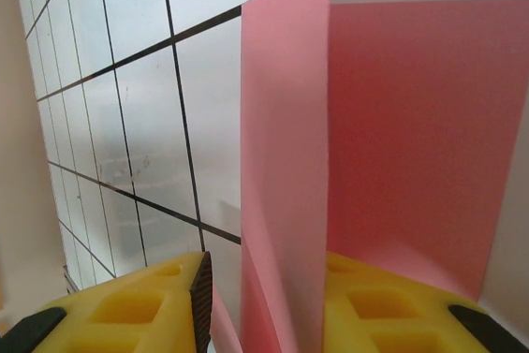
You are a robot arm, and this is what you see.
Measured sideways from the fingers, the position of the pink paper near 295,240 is 0.009 metres right.
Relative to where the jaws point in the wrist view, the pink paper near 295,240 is 0.013 metres up.
